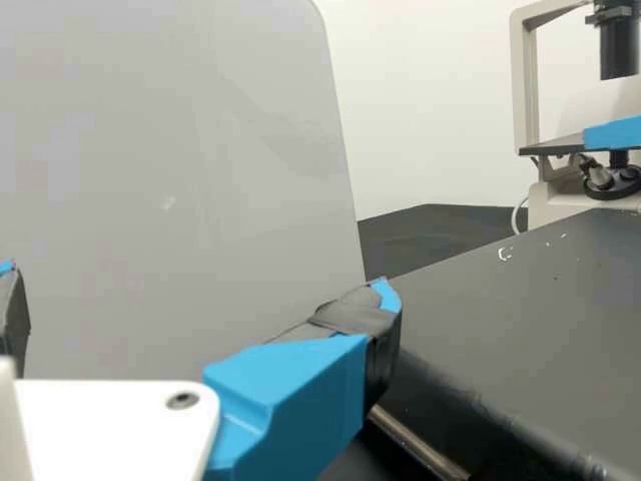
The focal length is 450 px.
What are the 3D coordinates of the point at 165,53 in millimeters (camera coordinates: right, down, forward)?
(-93, -115, 277)

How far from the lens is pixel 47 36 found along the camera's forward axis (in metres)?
0.241

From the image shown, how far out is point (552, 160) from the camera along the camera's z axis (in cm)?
61.9

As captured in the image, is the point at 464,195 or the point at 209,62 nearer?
the point at 209,62

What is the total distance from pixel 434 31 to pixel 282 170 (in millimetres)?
882

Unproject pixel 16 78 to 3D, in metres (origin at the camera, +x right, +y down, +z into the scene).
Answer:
(-0.156, -0.085, 0.235)

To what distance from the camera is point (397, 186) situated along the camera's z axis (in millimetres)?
1194

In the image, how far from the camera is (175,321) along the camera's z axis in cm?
29.4

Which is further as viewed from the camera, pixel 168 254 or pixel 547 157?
pixel 547 157

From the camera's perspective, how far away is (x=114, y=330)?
0.273m

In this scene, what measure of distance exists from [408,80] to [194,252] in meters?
0.982

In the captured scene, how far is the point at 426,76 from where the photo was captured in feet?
3.566

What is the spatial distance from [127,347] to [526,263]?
258mm

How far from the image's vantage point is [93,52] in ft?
0.834

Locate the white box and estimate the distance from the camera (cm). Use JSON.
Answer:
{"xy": [170, 180], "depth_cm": 28.5}

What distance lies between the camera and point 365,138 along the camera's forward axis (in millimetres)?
1161

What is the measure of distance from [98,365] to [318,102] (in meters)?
0.235

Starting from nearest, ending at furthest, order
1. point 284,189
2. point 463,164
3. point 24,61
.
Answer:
point 24,61 → point 284,189 → point 463,164

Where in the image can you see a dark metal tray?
[521,341]
